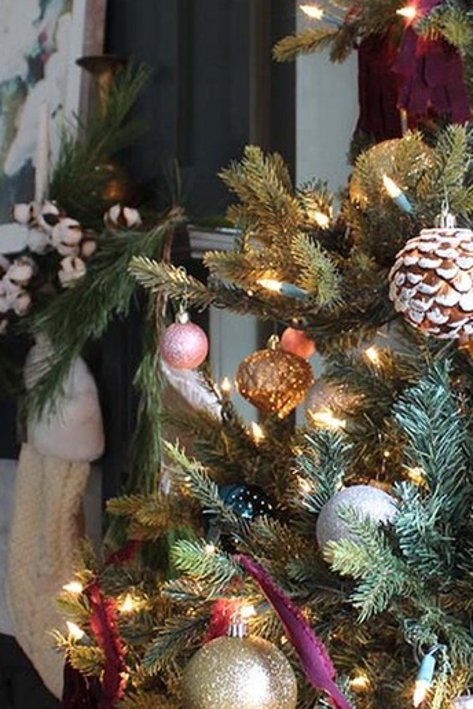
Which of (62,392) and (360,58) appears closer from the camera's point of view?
(360,58)

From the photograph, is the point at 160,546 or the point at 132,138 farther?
the point at 132,138

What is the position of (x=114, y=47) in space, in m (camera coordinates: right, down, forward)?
(-0.24, -0.60, 2.34)

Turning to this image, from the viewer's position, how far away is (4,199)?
98.7 inches

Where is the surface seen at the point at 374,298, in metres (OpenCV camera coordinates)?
(0.13, -0.05, 1.06)

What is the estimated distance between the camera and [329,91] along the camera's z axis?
82.9 inches

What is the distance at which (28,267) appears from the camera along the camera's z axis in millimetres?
2062

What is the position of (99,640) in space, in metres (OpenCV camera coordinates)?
(-0.14, 0.30, 1.25)

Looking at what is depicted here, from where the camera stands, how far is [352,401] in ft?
3.72

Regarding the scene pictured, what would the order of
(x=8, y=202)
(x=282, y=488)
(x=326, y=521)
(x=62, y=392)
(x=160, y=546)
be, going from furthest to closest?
(x=8, y=202)
(x=62, y=392)
(x=160, y=546)
(x=282, y=488)
(x=326, y=521)

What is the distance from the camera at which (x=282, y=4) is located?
2.04 meters

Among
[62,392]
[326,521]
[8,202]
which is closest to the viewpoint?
[326,521]

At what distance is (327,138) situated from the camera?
82.7 inches

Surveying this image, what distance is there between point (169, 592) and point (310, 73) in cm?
126

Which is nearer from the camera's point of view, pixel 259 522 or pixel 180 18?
pixel 259 522

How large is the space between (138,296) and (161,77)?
0.47 m

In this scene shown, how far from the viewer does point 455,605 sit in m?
0.97

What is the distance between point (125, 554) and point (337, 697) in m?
0.62

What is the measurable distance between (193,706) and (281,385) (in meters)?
0.41

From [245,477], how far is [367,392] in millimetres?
169

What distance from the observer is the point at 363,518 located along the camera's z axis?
2.96 ft

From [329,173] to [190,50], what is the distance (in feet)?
1.14

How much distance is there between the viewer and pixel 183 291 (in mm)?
1171
